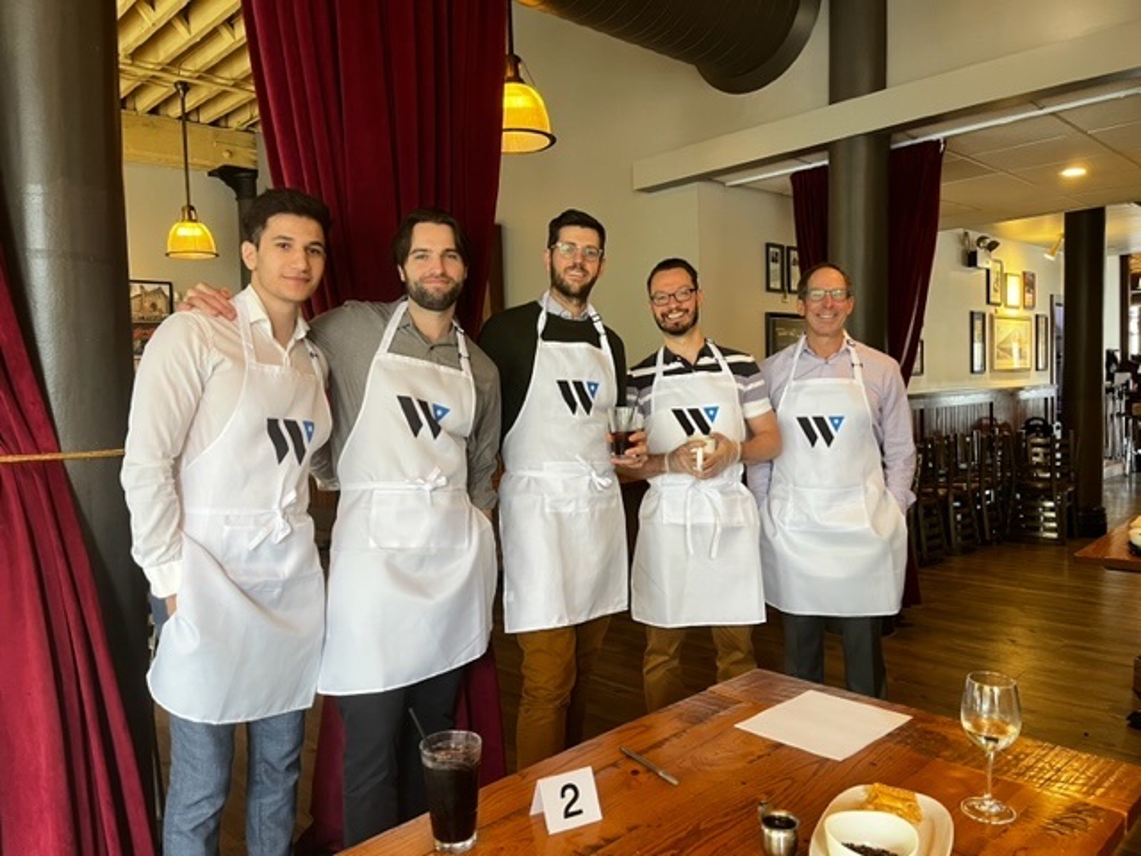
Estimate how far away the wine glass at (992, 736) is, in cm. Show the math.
Endpoints: (990, 671), (990, 824)
True size: about 24.7 cm
Size in pixels = 824 - 671 = 153 px
Focal length: about 860 px
Distance from the camera = focal length * true size / size in pixels = 860 * 24.7 / 153 = 138.8 cm
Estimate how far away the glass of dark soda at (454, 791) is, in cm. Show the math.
Endpoints: (450, 729), (450, 852)
True size: about 17.9 cm
Size in pixels = 852 - 729 = 123 px
Distance from the camera = focal length * true size / size in pixels = 860 * 17.9 / 123 = 125.2 cm
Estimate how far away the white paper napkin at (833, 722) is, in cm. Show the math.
Endpoints: (735, 727), (911, 716)
True size: about 33.8 cm
Size in pixels = sqrt((911 - 735)^2 + (727 - 716)^2) = 176 px
Distance from the camera = focal length * true size / size in pixels = 860 * 33.8 / 176 = 165.2 cm
